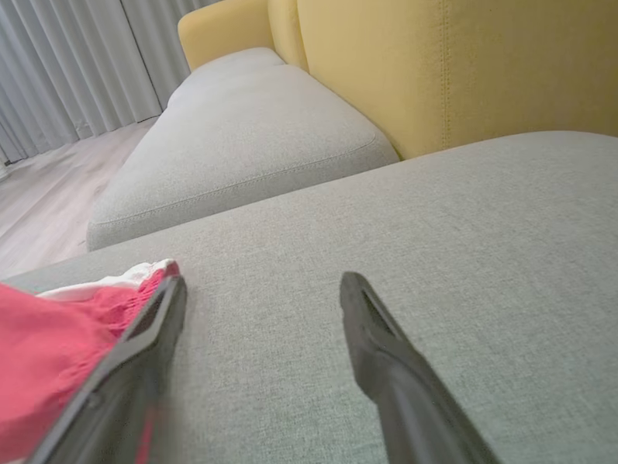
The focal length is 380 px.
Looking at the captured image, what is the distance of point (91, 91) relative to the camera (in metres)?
3.374

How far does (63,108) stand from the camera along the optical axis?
340.8 cm

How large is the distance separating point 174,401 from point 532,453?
17.3 cm

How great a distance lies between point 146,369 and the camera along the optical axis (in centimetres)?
7.6

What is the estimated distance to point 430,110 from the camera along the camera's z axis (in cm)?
58.6

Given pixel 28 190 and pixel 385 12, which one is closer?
pixel 385 12

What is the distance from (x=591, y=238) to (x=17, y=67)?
4300 mm

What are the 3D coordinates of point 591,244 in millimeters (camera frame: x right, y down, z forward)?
(176, 8, 261)

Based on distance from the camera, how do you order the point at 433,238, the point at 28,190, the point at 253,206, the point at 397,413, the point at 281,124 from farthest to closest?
1. the point at 28,190
2. the point at 281,124
3. the point at 253,206
4. the point at 433,238
5. the point at 397,413

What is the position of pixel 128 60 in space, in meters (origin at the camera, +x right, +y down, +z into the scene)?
(-1.632, -1.561, 3.354)

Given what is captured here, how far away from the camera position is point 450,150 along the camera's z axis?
1.533 feet

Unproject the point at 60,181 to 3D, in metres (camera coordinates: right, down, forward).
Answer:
(-1.636, -0.337, 2.344)

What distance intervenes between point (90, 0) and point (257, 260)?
386.3 centimetres

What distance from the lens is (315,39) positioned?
1.254 m

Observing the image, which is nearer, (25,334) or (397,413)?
(397,413)

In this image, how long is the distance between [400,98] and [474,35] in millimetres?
149

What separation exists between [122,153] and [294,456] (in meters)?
2.843

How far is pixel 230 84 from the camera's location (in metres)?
1.289

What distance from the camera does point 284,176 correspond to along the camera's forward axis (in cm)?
62.2

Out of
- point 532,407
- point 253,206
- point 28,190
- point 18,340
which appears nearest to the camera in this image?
point 532,407

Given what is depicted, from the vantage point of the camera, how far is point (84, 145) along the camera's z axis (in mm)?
3292

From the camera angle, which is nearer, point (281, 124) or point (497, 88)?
point (497, 88)

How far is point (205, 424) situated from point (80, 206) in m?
1.973
